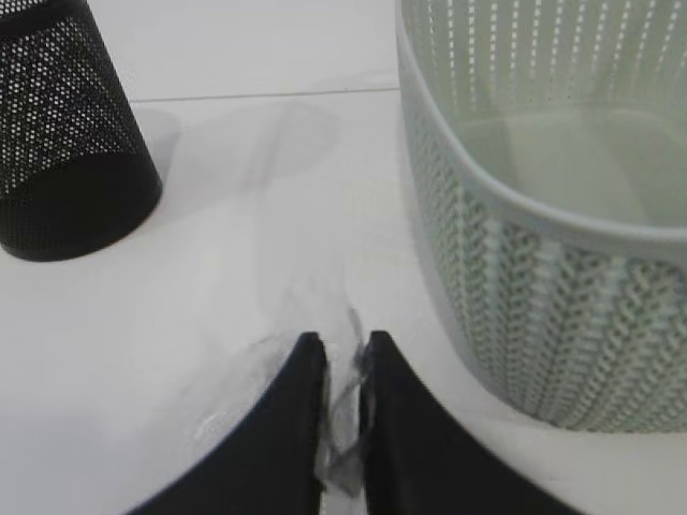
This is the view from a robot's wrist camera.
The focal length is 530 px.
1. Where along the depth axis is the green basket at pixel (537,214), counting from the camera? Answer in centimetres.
9 centimetres.
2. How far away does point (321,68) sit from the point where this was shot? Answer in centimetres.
36 centimetres.
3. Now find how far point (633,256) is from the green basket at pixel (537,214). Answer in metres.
0.02 metres.
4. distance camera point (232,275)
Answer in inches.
9 inches.
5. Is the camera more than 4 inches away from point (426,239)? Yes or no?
Yes.
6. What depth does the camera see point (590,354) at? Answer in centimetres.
12 centimetres.
